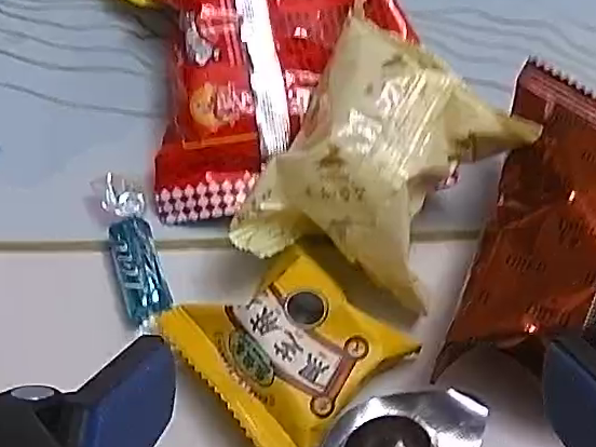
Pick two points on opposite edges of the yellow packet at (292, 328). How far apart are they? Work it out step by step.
Real span ≈ 4.5 cm
Edges: (221, 400), (337, 284)
Span in pixels = sqrt((337 - 221)^2 + (400 - 284)^2) = 164 px
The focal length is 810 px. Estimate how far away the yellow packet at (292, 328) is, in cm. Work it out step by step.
Distance from the camera = focal length * real span / span in pixels = 810 * 4.5 / 164 = 22.2 cm
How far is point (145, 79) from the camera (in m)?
0.29
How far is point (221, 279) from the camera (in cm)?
24.5
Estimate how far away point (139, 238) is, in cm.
24.0
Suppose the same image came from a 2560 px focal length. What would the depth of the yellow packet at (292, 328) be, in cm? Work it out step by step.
Distance from the camera = focal length * real span / span in pixels = 2560 * 4.5 / 164 = 70.2 cm
